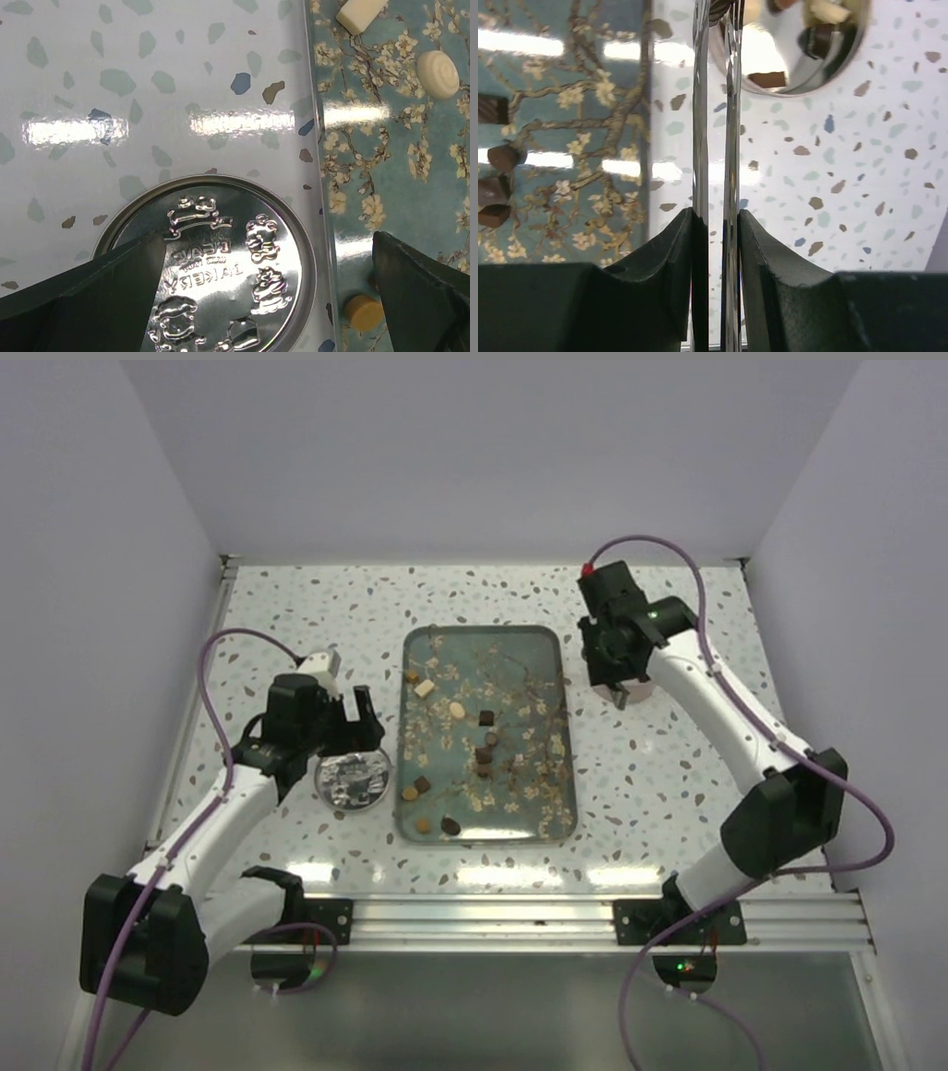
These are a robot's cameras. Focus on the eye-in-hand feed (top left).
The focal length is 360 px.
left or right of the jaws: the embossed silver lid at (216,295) left
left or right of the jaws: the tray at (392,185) right
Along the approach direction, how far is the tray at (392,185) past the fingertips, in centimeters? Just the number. 9.1
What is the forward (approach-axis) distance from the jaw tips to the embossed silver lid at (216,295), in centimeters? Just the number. 1.8
